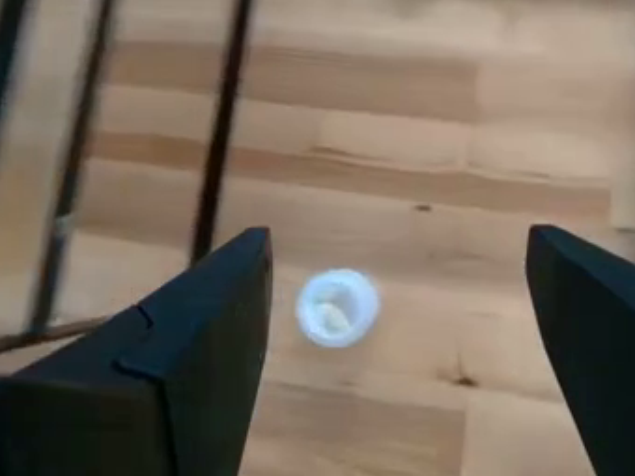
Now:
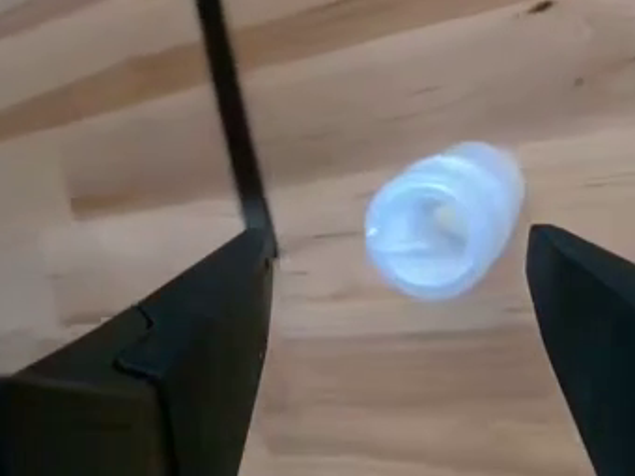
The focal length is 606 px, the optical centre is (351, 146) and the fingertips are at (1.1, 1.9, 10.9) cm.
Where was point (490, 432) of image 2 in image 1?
[310, 465]
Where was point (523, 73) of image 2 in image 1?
[401, 241]
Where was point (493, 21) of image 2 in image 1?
[395, 205]
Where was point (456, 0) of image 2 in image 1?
[378, 186]
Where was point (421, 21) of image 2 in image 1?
[354, 189]
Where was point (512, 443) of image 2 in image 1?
[319, 473]
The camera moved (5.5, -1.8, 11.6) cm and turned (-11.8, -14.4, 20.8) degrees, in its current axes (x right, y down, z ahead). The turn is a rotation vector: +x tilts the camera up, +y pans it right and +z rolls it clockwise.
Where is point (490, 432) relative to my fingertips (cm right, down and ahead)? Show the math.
In image 1: (310, 465)
Lens distortion: small
Without the rotation = (310, 465) rotated by (11.8, 14.4, -20.8) degrees = (548, 297)
Parallax in y = 297 - 432 = -135 px
Pixels from centre = 297 - 146 = 151 px
Depth = (focal length * move down - pixels from centre * move ahead) / parallax = (606 * (-1.8) - 151 * 11.6) / (-135) = (-1090.8 - 1751.6) / (-135) = -2842.4 / (-135) = 21.1 cm
Right of the camera = (x - centre x) * depth / focal length = (490 - 351) * 21.1 / 606 = 4.8 cm
Down from the camera = (y - centre y) * depth / focal length = (432 - 146) * 21.1 / 606 = 10.0 cm
From the fingertips = (right, down, depth) - fingertips = (4.8, 10.0, 21.1) - (1.1, 1.9, 10.9) = (3.7, 8.1, 10.2) cm
If I closed now, would that point be between the fingertips? no
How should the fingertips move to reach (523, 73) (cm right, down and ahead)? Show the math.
In image 1: (401, 241)
Lens distortion: small
Without the rotation = (401, 241) rotated by (11.8, 14.4, -20.8) degrees = (567, 66)
Parallax in x = 567 - 523 = 44 px
Pixels from centre = 567 - 351 = 216 px
Depth = (focal length * move right - pixels from centre * move ahead) / parallax = (606 * 5.5 - 216 * 11.6) / 44 = (3333 - 2505.6) / 44 = 827.4 / 44 = 18.8 cm
Right of the camera = (x - centre x) * depth / focal length = (523 - 351) * 18.8 / 606 = 5.3 cm
Down from the camera = (y - centre y) * depth / focal length = (73 - 146) * 18.8 / 606 = -2.3 cm
From the fingertips = (right, down, depth) - fingertips = (5.3, -2.3, 18.8) - (1.1, 1.9, 10.9) = (4.2, -4.2, 7.9) cm
If I closed now, would that point be between the fingertips? no
